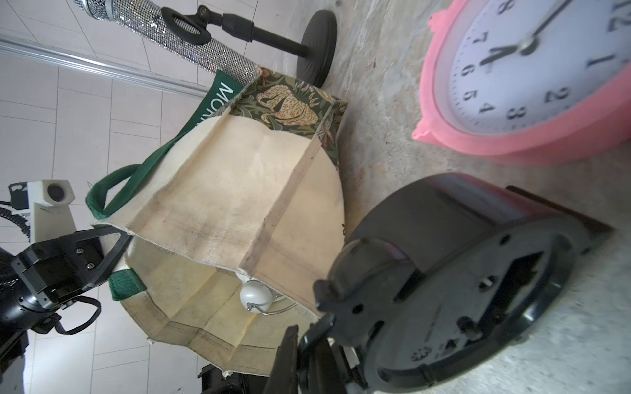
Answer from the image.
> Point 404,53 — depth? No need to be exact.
I'd say 0.21 metres.
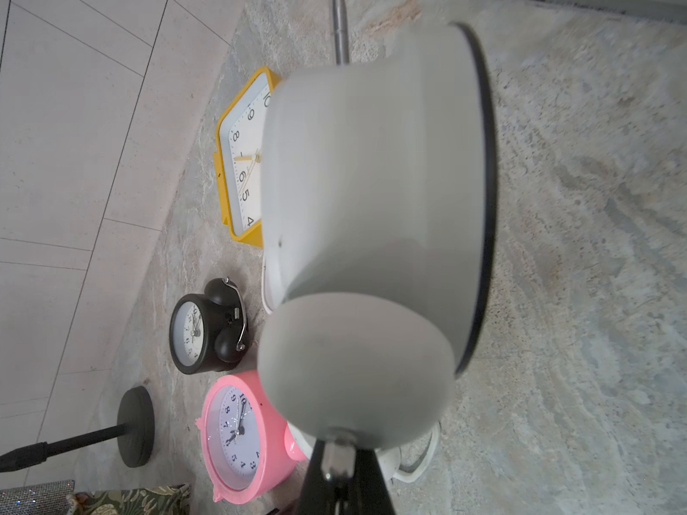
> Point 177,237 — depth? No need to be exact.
I'd say 0.46 metres.
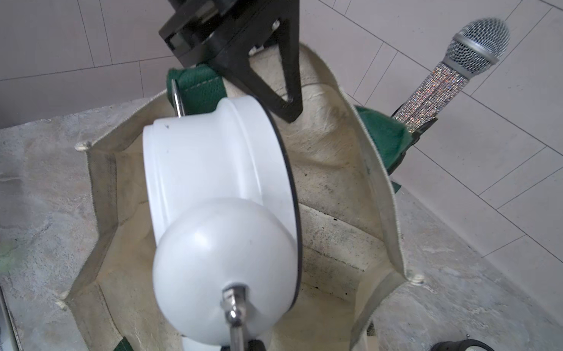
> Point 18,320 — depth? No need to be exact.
I'd say 0.24 metres.
